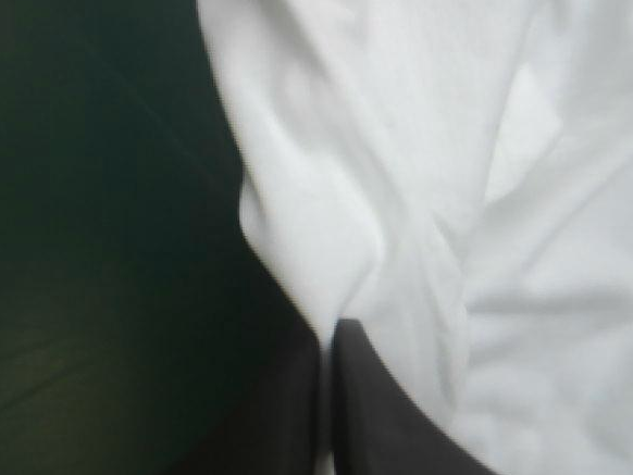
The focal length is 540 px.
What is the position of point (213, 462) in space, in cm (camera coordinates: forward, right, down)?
(6.8, -1.3, 2.8)

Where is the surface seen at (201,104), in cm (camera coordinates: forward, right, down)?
(16.7, -3.6, -4.2)

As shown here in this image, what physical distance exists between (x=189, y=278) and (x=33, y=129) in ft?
0.213

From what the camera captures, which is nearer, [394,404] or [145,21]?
[394,404]

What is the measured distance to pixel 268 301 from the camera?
0.176 m

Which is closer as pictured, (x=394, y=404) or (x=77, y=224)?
(x=394, y=404)

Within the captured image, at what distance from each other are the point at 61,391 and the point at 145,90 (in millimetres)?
98

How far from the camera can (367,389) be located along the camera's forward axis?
0.087 m

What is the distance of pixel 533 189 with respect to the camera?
0.174 metres

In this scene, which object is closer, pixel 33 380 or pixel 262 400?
pixel 262 400

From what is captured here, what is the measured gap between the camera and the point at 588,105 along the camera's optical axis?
179 mm

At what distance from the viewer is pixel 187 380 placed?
175 millimetres

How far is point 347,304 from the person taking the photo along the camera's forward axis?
123 millimetres

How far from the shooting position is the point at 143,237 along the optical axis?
0.171 meters

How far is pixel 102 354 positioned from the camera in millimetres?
173

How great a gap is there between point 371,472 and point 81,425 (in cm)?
13.9

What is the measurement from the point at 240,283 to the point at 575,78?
0.428ft

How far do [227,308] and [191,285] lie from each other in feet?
0.045

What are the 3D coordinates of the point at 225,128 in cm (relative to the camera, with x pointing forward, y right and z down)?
(16.9, -2.9, -3.4)

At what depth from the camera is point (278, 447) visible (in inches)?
2.82

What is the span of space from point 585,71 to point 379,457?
161 millimetres
